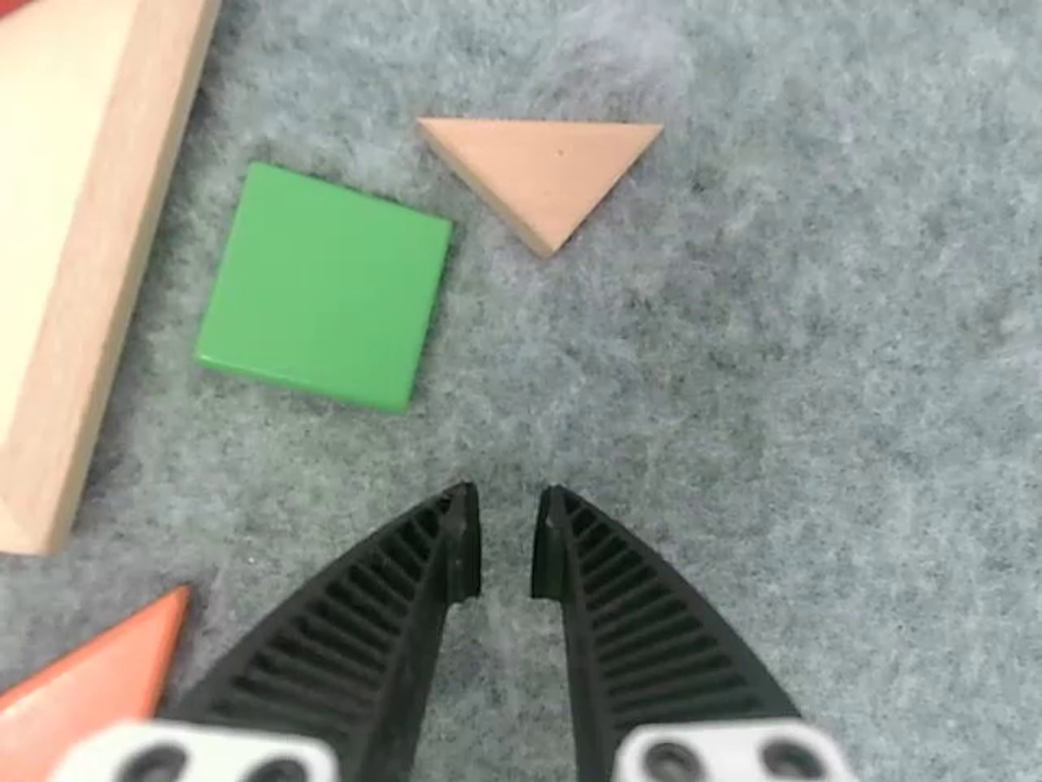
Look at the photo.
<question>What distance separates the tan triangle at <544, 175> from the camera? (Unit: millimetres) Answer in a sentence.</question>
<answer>Seen from the camera, the tan triangle at <544, 175> lies at a depth of 133 millimetres.</answer>
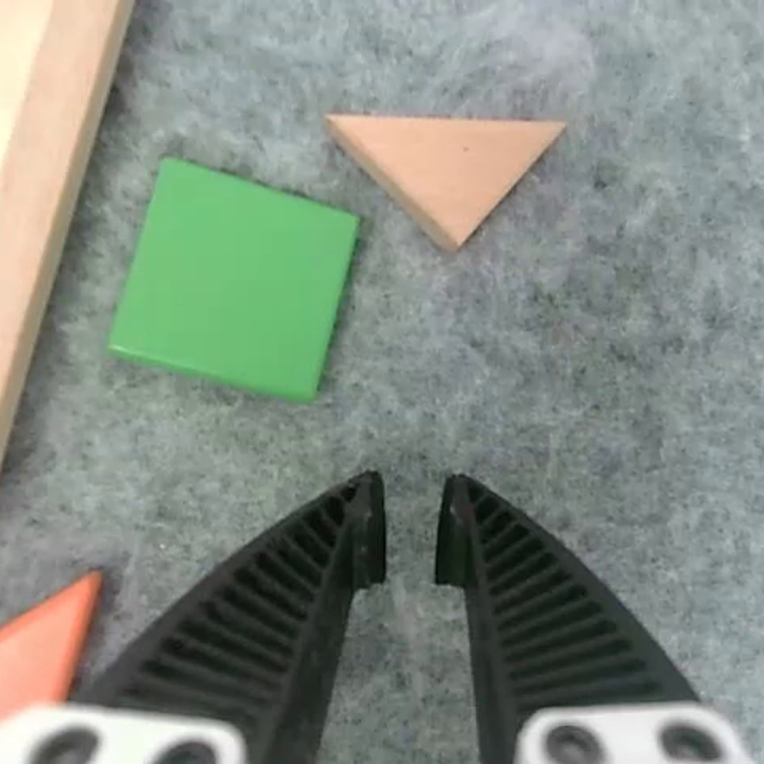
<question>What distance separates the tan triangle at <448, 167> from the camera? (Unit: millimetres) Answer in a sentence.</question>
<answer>Seen from the camera, the tan triangle at <448, 167> lies at a depth of 133 millimetres.</answer>
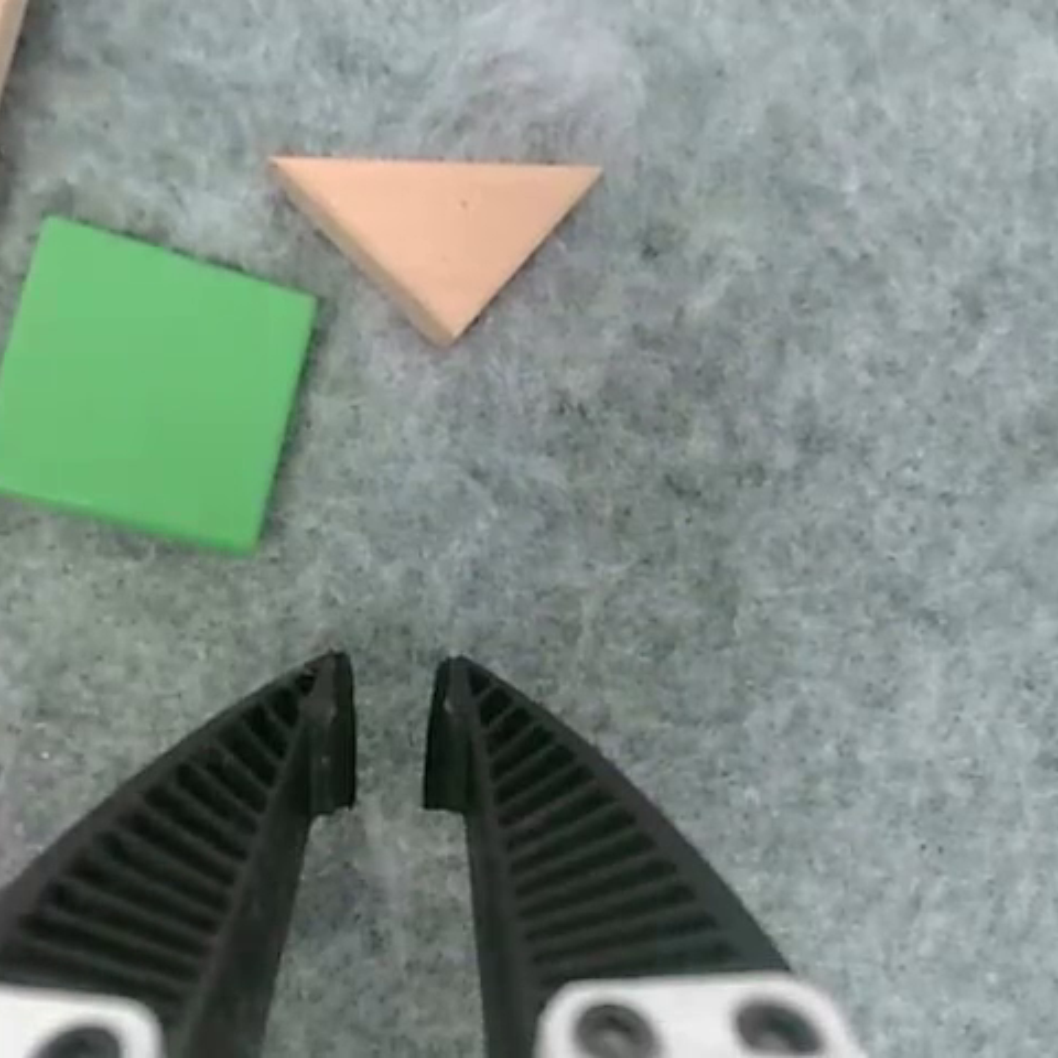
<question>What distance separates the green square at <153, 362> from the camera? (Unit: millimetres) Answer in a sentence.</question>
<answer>Seen from the camera, the green square at <153, 362> lies at a depth of 121 millimetres.</answer>
